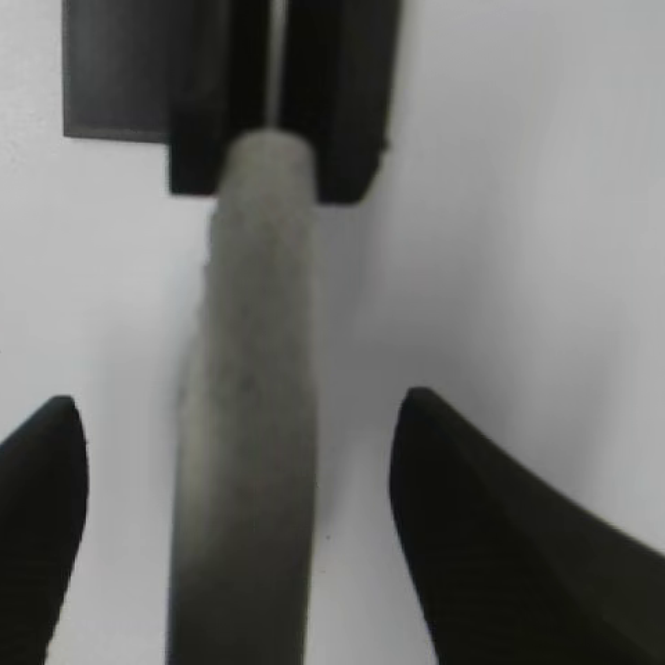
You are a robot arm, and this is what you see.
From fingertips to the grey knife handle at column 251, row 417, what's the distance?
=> about 61mm
